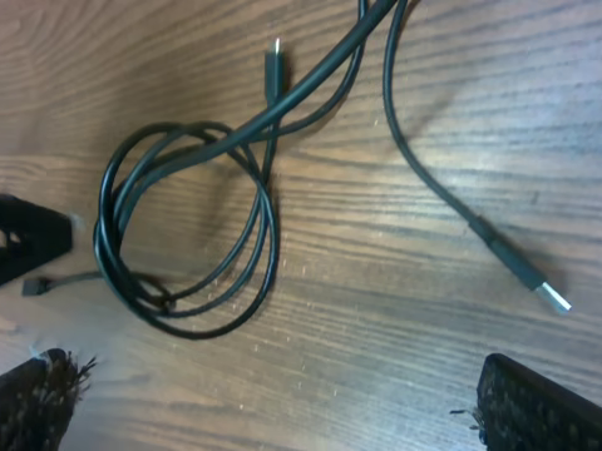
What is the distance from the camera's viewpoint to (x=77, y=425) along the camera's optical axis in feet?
1.130

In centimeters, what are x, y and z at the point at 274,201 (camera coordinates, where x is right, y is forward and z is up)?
(-1.6, 23.7, 1.4)

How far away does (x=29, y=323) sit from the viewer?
0.372 meters

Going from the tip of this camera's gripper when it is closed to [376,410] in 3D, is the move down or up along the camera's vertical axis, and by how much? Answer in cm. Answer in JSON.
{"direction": "down", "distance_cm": 6.3}

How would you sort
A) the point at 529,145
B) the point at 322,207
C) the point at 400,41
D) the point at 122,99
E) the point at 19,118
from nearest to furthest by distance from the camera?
the point at 529,145, the point at 400,41, the point at 322,207, the point at 122,99, the point at 19,118

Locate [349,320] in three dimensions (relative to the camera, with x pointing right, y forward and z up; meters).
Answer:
(0.026, 0.219, -0.051)

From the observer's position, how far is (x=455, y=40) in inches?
7.35

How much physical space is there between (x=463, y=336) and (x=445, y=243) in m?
0.044

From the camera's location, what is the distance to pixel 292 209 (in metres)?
0.231

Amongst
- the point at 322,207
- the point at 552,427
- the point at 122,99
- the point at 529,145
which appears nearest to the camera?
the point at 552,427

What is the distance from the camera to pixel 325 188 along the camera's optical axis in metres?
0.221

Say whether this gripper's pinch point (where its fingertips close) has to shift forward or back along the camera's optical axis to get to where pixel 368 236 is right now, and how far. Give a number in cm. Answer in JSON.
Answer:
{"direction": "forward", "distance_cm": 11.6}

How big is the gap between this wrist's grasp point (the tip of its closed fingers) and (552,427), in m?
0.053

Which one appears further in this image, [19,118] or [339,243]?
[19,118]

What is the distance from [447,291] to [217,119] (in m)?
0.166

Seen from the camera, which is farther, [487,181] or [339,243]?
[339,243]

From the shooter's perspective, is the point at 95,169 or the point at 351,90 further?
the point at 95,169

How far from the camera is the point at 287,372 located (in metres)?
0.239

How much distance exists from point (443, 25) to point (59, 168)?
310 millimetres

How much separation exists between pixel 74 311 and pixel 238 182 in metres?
0.203

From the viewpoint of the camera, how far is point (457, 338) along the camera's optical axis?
19.4cm

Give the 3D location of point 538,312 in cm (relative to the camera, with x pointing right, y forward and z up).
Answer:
(10.2, 17.8, -3.7)

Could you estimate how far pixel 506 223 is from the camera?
182mm

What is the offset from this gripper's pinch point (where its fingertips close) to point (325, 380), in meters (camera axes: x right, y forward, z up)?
(0.018, 0.133, -0.052)

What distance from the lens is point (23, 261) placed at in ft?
0.506

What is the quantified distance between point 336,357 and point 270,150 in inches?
4.78

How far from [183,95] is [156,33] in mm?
53
